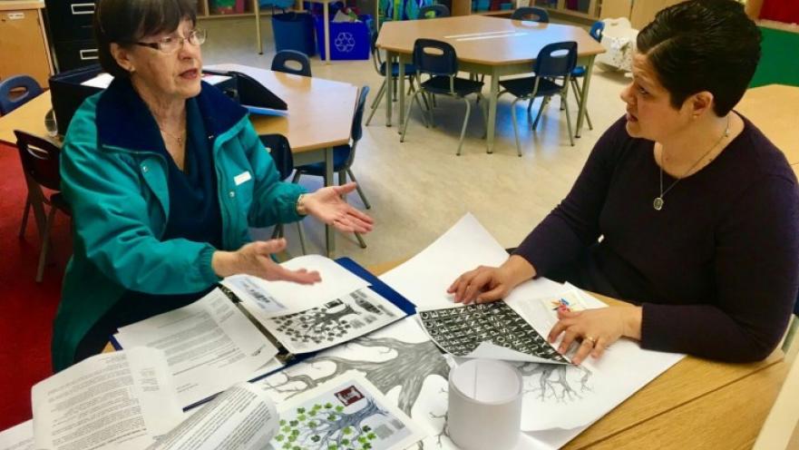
Range to the eyeglasses?
[a] 2.1 feet [b] 1.3 feet [c] 3.3 feet [d] 5.2 feet
d

Along the viewing direction, how far away is the spot at pixel x=379, y=356?
[a] 9.9 feet [b] 4.5 feet
b

whats closer to the camera the sweater sleeve at x=576, y=209 or the open book
[a] the open book [b] the sweater sleeve
a

Kindly provide the distance between the open book at x=261, y=327 and the eyeglasses at x=177, y=42.
[a] 1.8 feet [b] 0.8 feet
a

Determine whether the white paper at x=204, y=346 is positioned at a distance of less than 9 feet from the camera.
[a] No [b] Yes
b

